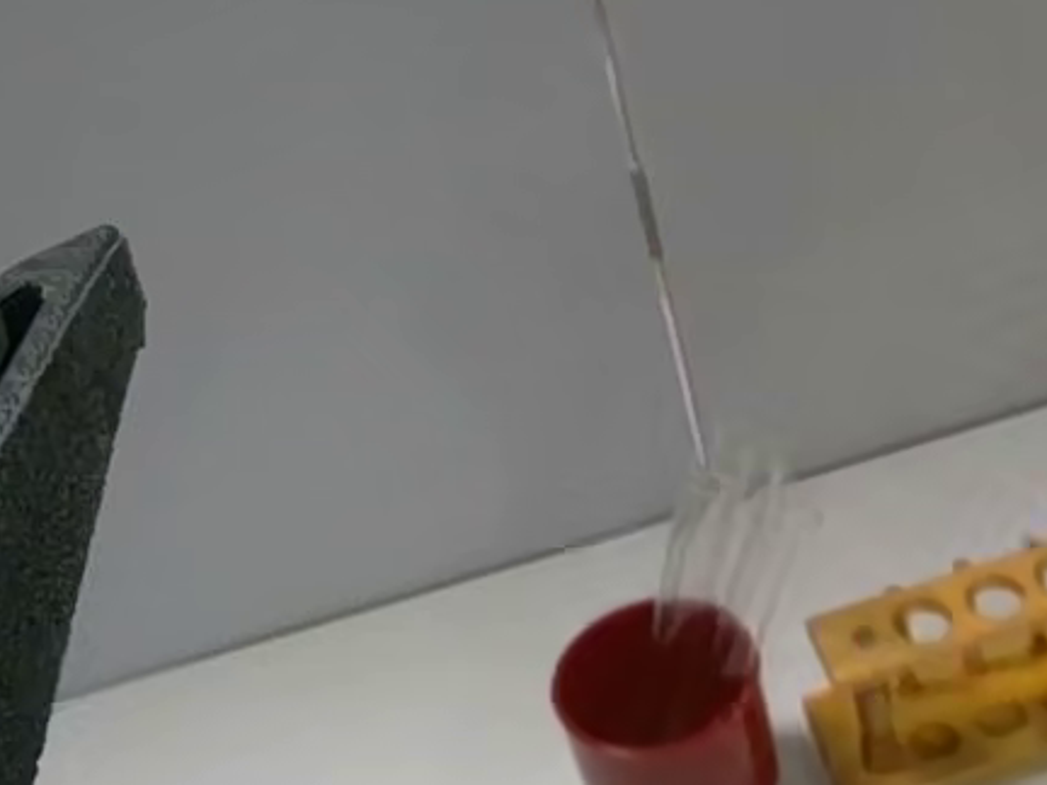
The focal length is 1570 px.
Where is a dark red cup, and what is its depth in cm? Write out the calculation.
Position in the image: (658, 689)
Opposite edges: (583, 776), (764, 706)
Apparent size = √((764 − 583)² + (776 − 706)²) = 194 px
Real size ≈ 7.3 cm
Distance = focal length × real size / apparent size = 1570 × 7.3 / 194 = 59.1 cm
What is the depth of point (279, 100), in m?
0.66
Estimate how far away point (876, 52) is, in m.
0.70
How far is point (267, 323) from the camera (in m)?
0.71
